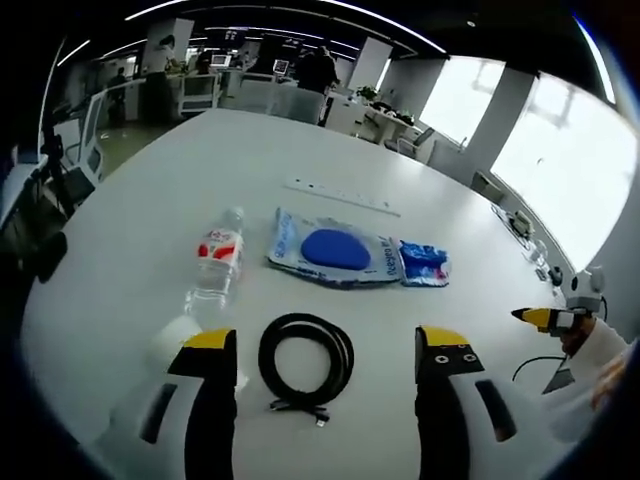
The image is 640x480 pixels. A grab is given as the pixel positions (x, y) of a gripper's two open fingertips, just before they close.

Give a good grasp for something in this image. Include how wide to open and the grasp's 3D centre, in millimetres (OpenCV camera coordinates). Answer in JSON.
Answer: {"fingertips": [[190, 249], [257, 249]], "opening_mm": 89, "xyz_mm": [-130, 15, 246]}

